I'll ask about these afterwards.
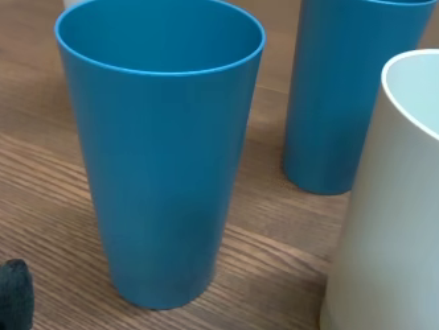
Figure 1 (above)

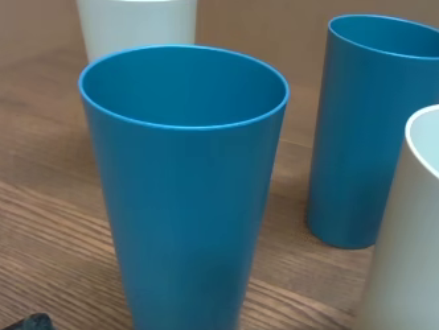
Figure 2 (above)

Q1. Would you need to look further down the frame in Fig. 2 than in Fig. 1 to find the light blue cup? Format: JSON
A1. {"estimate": "yes"}

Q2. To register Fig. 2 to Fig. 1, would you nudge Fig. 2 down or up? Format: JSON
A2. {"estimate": "up"}

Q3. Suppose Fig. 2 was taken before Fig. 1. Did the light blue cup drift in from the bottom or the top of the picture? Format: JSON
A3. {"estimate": "the bottom"}

